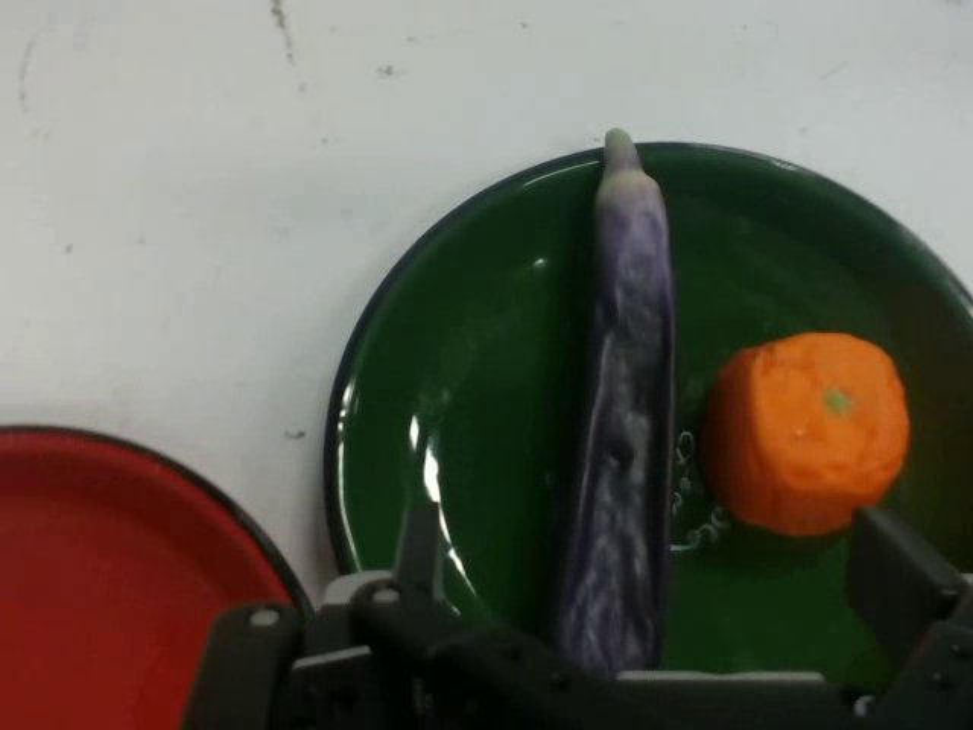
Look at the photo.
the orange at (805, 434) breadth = 63mm
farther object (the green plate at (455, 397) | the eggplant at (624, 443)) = the green plate
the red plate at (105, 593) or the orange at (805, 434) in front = the orange
